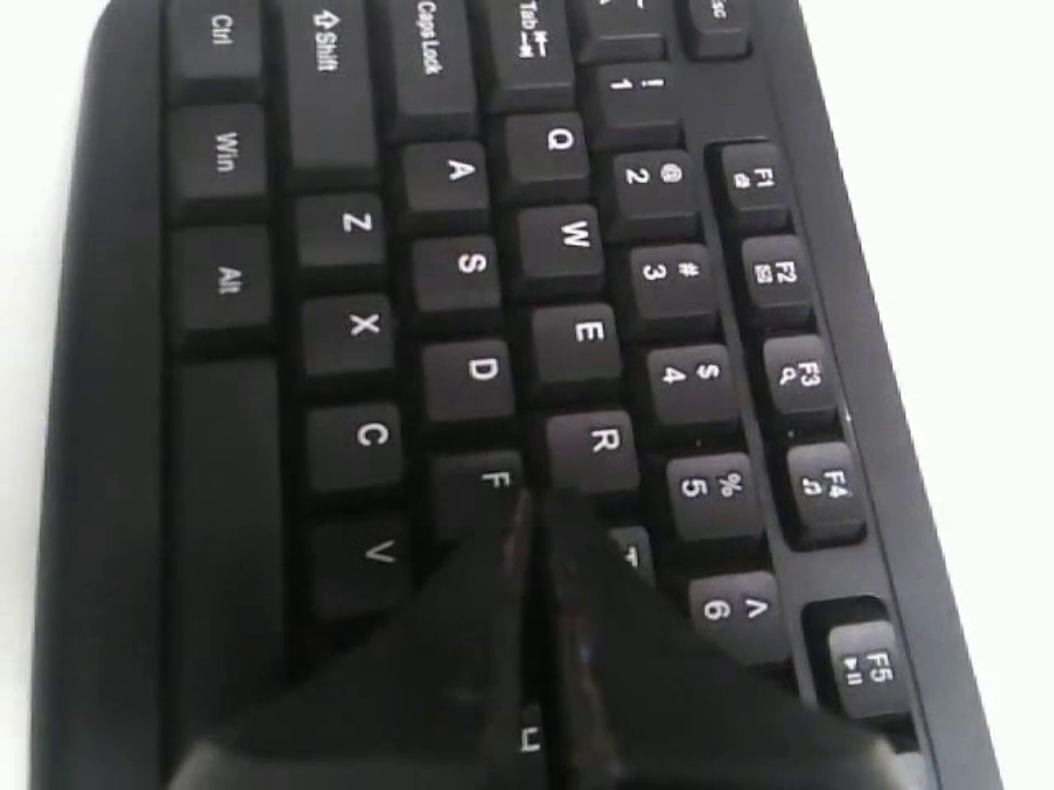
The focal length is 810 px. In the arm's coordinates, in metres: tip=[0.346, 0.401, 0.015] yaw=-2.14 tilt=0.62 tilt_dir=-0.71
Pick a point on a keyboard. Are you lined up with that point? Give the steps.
Keyboard: at (419, 262)
Going straight down, the gripper lands at: (530, 588)
Offset right in the picture ≈ -0.020 m
Offset up in the picture ≈ 0.054 m
Picture right, in the arm's axes = (cos(yaw), sin(yaw)) = (cos(-2.14), sin(-2.14)) = (-0.539, -0.842)
Picture up, in the arm's axes = (-sin(yaw), cos(yaw)) = (0.842, -0.539)
Move = offset right × picture right + offset up × picture up = -0.020 × (-0.539, -0.842) + 0.054 × (0.842, -0.539) = (0.056, -0.012) m
New position = tip + move = (0.346, 0.401) + (0.056, -0.012) = (0.402, 0.389) m
Distance to move = √(0.056² + (-0.012)²) = 0.057 m
Lined up (within 0.02 m)? 0.057 ≥ 0.02, so no
